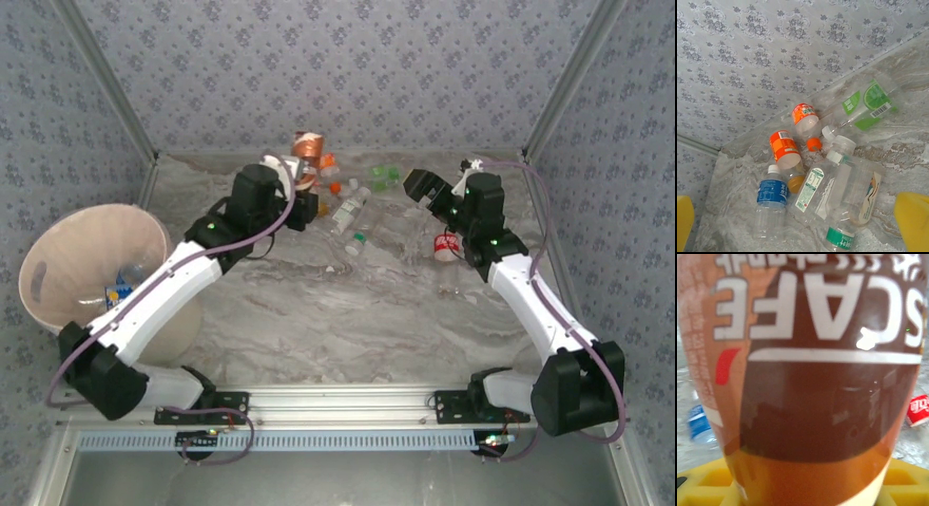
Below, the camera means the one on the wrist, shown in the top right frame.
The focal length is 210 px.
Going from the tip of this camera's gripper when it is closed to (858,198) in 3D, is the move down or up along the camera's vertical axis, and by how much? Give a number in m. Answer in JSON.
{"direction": "down", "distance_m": 0.069}

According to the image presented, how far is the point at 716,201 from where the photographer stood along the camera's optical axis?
0.689 metres

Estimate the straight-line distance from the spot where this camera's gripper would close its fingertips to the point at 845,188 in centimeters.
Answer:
23.7

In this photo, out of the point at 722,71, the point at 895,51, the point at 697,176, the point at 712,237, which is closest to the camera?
the point at 895,51

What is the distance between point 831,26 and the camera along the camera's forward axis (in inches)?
16.71

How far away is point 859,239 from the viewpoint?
12.71 inches

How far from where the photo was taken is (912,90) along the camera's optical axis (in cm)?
37.3

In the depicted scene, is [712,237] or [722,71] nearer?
[722,71]

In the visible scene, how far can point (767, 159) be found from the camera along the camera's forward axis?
1.936 ft

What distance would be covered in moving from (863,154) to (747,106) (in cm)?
41.0

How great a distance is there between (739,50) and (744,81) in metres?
0.102

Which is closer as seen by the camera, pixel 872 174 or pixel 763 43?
pixel 872 174

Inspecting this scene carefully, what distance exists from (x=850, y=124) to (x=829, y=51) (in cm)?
19.8

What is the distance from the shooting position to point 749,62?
50.5 cm

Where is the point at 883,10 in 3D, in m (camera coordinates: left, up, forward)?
(-0.153, 0.221, 0.397)

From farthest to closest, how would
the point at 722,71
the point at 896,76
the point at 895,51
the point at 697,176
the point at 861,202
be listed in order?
the point at 697,176 > the point at 722,71 > the point at 895,51 > the point at 896,76 > the point at 861,202

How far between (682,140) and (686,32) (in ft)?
1.691

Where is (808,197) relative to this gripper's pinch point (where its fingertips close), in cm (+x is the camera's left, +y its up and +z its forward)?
(-1.4, -8.6, 25.6)

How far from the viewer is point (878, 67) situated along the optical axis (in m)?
0.451

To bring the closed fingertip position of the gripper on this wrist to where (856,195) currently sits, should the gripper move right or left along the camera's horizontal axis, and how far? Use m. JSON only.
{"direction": "right", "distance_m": 0.081}

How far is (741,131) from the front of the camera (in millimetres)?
777

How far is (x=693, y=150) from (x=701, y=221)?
291mm

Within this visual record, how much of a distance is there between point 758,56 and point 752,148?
1.020 feet

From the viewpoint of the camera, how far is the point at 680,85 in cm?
57.7

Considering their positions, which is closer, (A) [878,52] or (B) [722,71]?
(A) [878,52]

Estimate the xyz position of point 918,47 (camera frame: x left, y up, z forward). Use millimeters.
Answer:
(-221, 151, 403)

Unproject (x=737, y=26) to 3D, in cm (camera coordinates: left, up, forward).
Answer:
(14.0, 21.2, 42.5)
